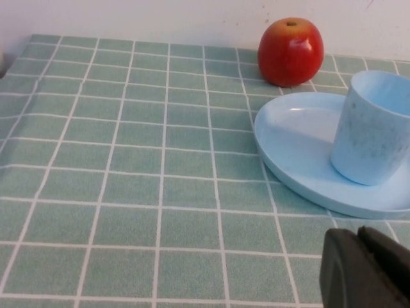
1. Which is at a greater distance from the camera, the plate near (294, 138) or the cup near (375, 128)?
A) the cup
B) the plate
B) the plate
2. Pixel (14, 155): less than 20 cm from camera?
A) No
B) Yes
A) No
3. Let me know the depth of pixel (328, 283).
A) 17.3 cm
B) 11.0 cm
C) 4.4 cm
D) 7.0 cm
B) 11.0 cm
4. If you measured straight from the plate near (294, 138) to the cup near (375, 128) with a ruler, what would you get?
A) 5.7 cm
B) 10.5 cm
B) 10.5 cm
5. At what distance from the camera does pixel (337, 236) appear?
A) 10.7 cm
B) 7.1 cm
A) 10.7 cm
6. Pixel (385, 100) closer than 18 cm to the lens?
A) Yes
B) No
B) No
7. Estimate depth: pixel (143, 146).
A) 38.2 cm
B) 3.6 cm
C) 7.9 cm
D) 17.4 cm
A) 38.2 cm
8. camera to pixel (105, 188) distance pls
A) 23.3 cm
B) 33.3 cm
B) 33.3 cm
